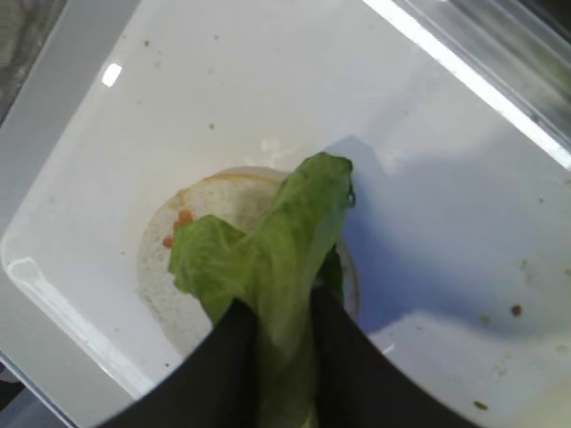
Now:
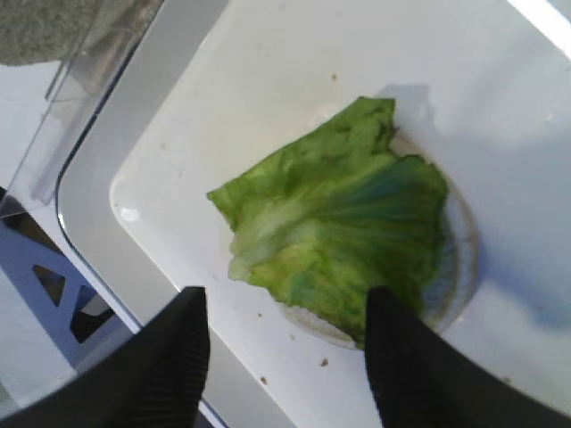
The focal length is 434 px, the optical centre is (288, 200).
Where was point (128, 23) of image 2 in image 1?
[8, 81]
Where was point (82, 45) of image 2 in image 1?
out of view
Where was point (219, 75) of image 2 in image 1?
[105, 127]
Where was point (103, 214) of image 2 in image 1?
out of view
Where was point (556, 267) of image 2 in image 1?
[424, 287]
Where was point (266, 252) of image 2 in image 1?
moved
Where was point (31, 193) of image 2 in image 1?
out of view
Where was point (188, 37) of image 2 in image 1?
[70, 92]
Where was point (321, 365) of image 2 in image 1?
hidden
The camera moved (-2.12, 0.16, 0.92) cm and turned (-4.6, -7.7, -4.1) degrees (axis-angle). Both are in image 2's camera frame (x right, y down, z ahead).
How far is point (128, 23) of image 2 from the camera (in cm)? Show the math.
Same point in image 1: (8, 81)
Lens distortion: small
With the camera's turn undone = (8, 81) rotated by (4.6, 7.7, 4.1) degrees = (88, 36)
Parallax in x = 88 − 128 = -40 px
Pixels from centre = 88 − 288 = -200 px
Depth = (focal length × move right − pixels from centre × move ahead) / parallax = (434 × (-2.12) − (-200) × 0.92) / (-40) = (-920.08 − (-184)) / (-40) = -736.08 / (-40) = 18.4 cm
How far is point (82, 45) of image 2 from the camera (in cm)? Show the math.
Same point in image 1: out of view, so can't triangulate
Depth by eye ≈ 18.5 cm
